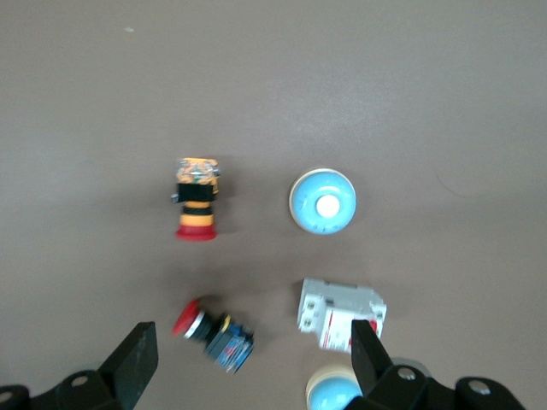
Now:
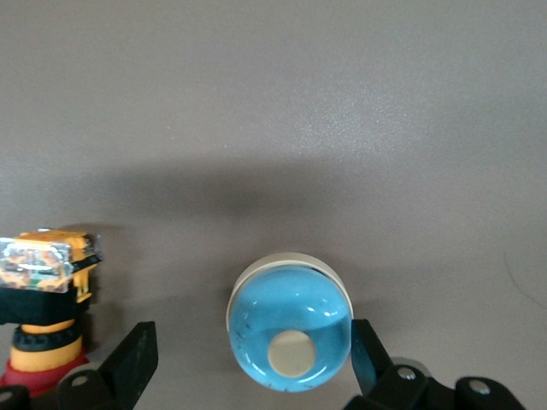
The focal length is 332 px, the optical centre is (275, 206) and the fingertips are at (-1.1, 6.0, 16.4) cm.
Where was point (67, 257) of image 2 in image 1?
[212, 167]
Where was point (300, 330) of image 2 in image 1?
[331, 195]
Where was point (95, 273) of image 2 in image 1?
[216, 182]
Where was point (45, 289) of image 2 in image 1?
[201, 183]
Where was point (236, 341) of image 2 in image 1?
[299, 206]
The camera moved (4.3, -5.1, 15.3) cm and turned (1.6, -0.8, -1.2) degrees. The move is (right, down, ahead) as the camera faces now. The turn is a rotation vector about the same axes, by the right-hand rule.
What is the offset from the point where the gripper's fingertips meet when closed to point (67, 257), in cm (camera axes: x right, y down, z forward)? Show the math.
Match in image 1: (212, 167)
Lens distortion: small
With the camera's turn undone = (212, 167) rotated by (-1.6, 0.8, 1.2) degrees = (218, 175)
Shift in x = 218 - 67 = 151 px
Pixels from centre = 218 - 275 = -57 px
Depth = (focal length * move right - pixels from centre * move ahead) / shift = (332 * 4.3 - (-57) * 15.3) / 151 = (1427.6 - (-872.1)) / 151 = 2299.7 / 151 = 15.2 cm
Right of the camera ~ -9.7 cm
Down from the camera ~ 2.4 cm
Offset = (right, down, depth) - fingertips = (-9.7, 2.4, 15.2) - (-1.1, 6.0, 16.4) = (-8.6, -3.6, -1.2) cm
Is that point where the fingertips would close? no
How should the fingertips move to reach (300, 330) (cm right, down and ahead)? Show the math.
Match in image 1: (331, 195)
Lens distortion: small
With the camera's turn undone = (331, 195) rotated by (-1.6, 0.8, 1.2) degrees = (336, 205)
Shift in y = 205 - 330 = -125 px
Pixels from centre = 205 - 206 = -1 px
Depth = (focal length * move down - pixels from centre * move ahead) / shift = (332 * (-5.1) - (-1) * 15.3) / (-125) = (-1693.2 - (-15.3)) / (-125) = -1677.9 / (-125) = 13.4 cm
Right of the camera = (x - centre x) * depth / focal length = (300 - 275) * 13.4 / 332 = 1.0 cm
Down from the camera = (y - centre y) * depth / focal length = (330 - 206) * 13.4 / 332 = 5.0 cm
Offset = (right, down, depth) - fingertips = (1.0, 5.0, 13.4) - (-1.1, 6.0, 16.4) = (2.1, -1.0, -3.0) cm
Is that point where the fingertips would close? maybe
